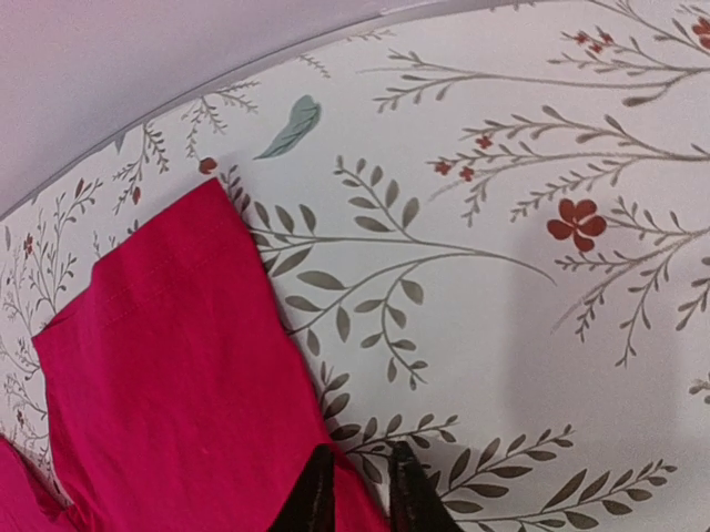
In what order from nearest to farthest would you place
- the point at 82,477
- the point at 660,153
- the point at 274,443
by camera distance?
the point at 660,153 → the point at 274,443 → the point at 82,477

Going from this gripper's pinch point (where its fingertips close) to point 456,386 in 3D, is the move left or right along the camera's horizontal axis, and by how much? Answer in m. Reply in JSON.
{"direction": "right", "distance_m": 0.024}

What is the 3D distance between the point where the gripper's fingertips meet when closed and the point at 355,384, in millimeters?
21

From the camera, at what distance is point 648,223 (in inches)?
3.12

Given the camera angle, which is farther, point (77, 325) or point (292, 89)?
point (77, 325)

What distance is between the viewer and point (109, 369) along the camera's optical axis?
0.135 m

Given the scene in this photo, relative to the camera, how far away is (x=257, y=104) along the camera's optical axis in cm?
12.6

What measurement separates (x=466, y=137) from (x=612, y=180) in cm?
4.3

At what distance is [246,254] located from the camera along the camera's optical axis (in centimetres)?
11.7

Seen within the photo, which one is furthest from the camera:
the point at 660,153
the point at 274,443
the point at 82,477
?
the point at 82,477

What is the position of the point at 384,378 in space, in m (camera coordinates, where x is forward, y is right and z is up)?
(0.100, 0.007, -0.031)

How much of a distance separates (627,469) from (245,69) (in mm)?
197

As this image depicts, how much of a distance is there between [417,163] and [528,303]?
4.9 centimetres

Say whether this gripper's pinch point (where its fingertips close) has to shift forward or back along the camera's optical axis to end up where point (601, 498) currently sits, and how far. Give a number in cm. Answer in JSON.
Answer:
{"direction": "back", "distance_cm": 1.9}

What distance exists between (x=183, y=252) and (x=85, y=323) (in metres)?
0.076

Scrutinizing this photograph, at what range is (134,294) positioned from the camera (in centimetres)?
13.2

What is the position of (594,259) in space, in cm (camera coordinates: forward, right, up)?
(8.4, 6.1, 0.1)

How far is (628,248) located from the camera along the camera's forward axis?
81 millimetres

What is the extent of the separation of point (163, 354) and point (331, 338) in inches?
2.64

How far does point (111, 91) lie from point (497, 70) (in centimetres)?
17.5

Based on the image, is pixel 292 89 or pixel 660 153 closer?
pixel 660 153

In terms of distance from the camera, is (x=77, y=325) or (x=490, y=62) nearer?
(x=490, y=62)

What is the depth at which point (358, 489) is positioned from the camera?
3.77 inches

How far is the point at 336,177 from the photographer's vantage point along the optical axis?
0.111 meters

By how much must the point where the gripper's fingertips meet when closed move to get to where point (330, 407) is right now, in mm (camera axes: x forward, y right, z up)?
(10, -9, 11)

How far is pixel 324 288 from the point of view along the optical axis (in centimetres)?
10.9

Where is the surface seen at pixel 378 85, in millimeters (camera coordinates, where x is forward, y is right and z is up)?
(110, 7, 56)
